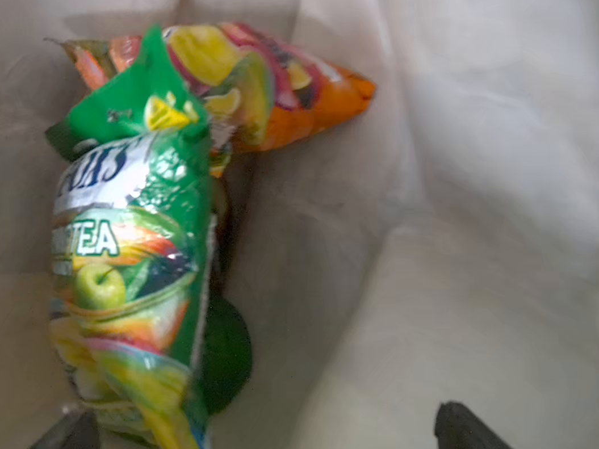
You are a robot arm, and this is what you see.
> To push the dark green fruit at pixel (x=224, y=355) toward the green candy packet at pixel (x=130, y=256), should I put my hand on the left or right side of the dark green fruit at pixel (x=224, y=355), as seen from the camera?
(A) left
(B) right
(B) right
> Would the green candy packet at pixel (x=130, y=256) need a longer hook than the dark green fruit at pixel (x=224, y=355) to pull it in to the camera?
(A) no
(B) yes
(A) no
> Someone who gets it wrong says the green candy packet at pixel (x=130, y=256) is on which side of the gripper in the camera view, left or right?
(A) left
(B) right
(B) right
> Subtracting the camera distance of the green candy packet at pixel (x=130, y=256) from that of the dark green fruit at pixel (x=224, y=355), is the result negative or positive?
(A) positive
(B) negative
(A) positive
